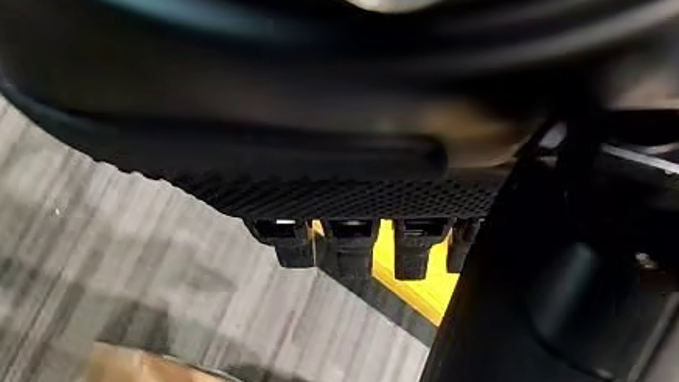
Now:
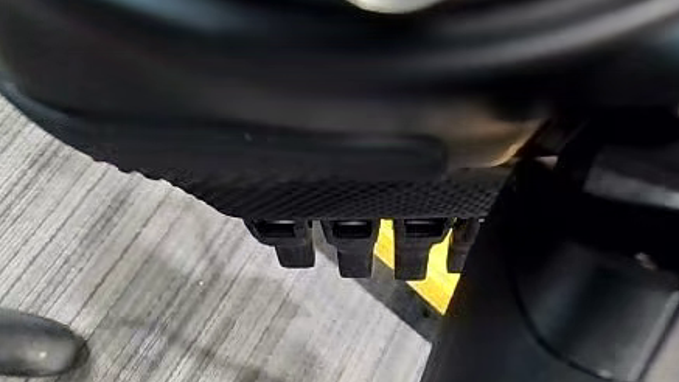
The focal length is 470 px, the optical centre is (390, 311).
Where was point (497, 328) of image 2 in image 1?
on the gripper
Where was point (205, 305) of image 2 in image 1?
[66, 236]
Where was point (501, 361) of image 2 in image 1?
on the gripper
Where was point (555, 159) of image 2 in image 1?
on the gripper
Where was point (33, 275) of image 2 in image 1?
out of view
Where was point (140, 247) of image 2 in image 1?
out of view
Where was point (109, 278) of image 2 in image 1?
out of view
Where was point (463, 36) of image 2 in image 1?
on the gripper
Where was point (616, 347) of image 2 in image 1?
on the gripper
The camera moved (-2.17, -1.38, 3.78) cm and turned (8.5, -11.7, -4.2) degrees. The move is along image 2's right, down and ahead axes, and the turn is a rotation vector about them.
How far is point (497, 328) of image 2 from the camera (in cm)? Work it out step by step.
Match in image 1: it moves with the camera, so can't triangulate
Estimated depth ≈ 6.7 cm
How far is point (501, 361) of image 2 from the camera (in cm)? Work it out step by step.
Match in image 1: it moves with the camera, so can't triangulate
Estimated depth ≈ 6.8 cm
